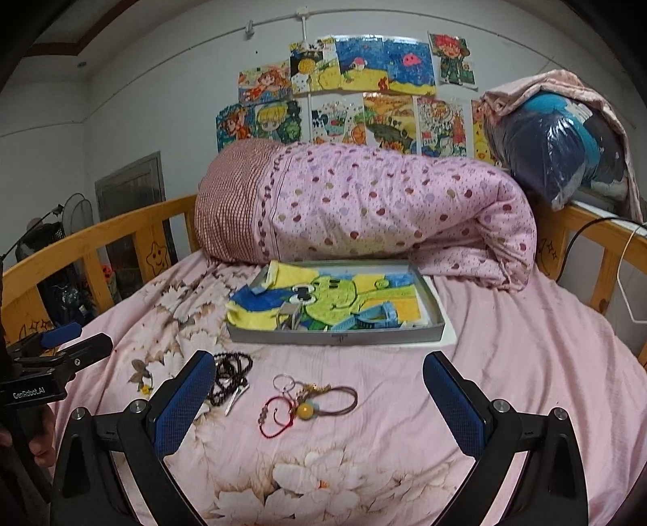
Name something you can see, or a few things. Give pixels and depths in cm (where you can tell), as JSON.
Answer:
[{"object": "blue watch", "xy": [374, 318]}, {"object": "red cord bracelet", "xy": [277, 415]}, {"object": "grey tray", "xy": [336, 337], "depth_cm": 36.0}, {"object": "key ring", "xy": [284, 381]}, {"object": "yellow bead", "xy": [305, 411], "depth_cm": 25.0}]

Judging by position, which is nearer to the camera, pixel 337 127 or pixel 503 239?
pixel 503 239

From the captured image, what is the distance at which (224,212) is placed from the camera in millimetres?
612

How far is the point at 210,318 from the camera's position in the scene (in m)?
0.449

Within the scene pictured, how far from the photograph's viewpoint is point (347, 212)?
0.521 meters

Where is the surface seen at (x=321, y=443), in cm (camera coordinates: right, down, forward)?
(0.3, 17.0, 22.1)

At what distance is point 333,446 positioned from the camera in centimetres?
21.6

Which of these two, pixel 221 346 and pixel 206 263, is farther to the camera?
pixel 206 263

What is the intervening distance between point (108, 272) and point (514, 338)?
258.6cm

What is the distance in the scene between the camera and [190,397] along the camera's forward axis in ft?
0.260

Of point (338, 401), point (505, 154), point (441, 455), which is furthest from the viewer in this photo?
point (505, 154)

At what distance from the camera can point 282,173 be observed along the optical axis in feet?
2.012

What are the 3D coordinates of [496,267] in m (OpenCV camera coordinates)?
(0.395, -0.031, 0.452)

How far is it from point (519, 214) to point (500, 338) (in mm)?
287

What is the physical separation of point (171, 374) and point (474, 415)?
0.384m

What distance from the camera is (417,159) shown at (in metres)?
0.579

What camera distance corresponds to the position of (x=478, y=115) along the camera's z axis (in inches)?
35.44

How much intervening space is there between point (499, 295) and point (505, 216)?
0.560 feet
